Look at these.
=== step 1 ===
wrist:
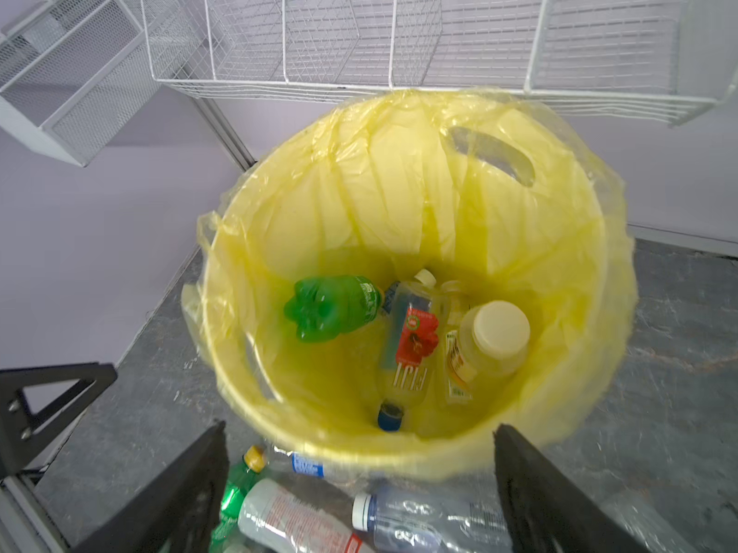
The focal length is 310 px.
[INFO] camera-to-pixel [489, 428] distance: 14.0 centimetres
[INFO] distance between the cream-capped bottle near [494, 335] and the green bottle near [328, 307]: 15.2 centimetres
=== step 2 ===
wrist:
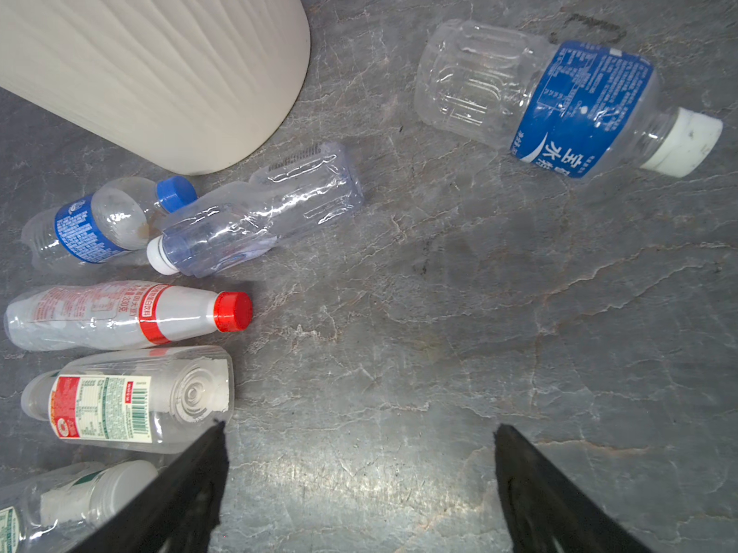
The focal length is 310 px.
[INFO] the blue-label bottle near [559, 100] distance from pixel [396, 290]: 14.6 centimetres
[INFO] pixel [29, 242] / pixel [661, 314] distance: 48.9 centimetres
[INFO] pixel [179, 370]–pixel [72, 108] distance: 18.3 centimetres
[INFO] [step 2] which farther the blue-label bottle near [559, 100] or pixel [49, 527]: pixel [49, 527]
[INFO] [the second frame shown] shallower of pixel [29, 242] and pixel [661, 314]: pixel [661, 314]
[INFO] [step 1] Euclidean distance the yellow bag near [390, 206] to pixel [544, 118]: 18.1 centimetres
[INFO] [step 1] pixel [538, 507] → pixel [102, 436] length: 71.4 centimetres
